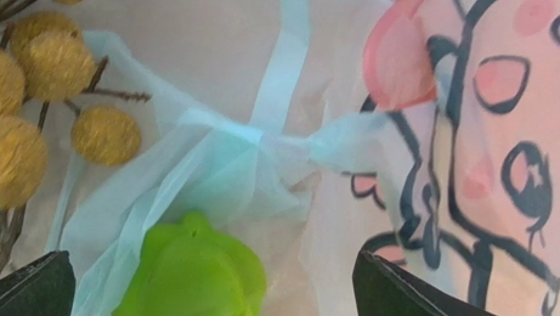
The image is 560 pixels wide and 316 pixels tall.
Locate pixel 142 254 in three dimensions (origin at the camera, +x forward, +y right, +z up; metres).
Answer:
(0.174, -0.047, -0.033)

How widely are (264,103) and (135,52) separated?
55 mm

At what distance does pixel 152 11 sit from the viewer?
200 mm

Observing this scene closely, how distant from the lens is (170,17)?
7.99 inches

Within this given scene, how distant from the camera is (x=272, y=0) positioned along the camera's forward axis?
0.217m

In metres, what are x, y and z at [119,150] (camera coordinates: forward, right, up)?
(0.173, -0.054, 0.003)

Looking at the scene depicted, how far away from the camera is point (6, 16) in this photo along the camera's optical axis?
0.157 meters

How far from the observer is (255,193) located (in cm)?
20.7

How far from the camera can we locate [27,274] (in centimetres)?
11.7

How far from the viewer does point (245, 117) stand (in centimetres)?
21.4

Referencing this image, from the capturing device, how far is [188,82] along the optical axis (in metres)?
0.207

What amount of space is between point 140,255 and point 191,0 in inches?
3.94

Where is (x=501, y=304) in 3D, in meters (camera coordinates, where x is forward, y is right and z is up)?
(0.232, 0.094, -0.063)

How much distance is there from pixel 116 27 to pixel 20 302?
0.123m

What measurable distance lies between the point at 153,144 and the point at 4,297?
3.94 inches

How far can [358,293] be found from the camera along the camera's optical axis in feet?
0.485

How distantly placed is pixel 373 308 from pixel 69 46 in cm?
11.3
